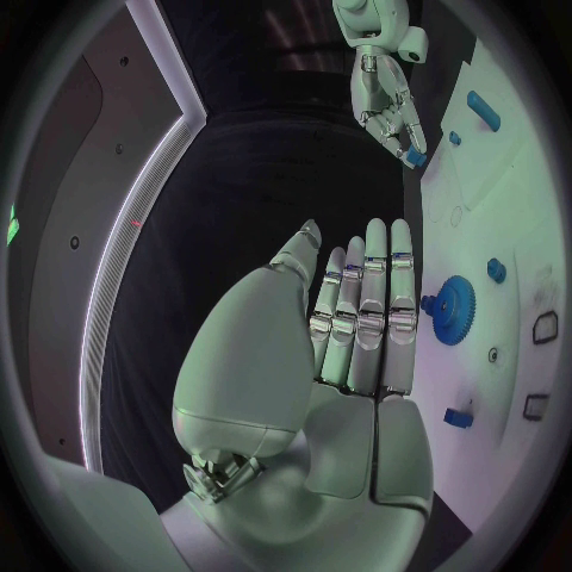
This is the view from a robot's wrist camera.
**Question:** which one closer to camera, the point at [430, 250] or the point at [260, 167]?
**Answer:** the point at [430, 250]

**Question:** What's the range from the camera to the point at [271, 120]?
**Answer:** 89.0 cm

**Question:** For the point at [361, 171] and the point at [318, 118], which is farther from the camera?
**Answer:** the point at [318, 118]

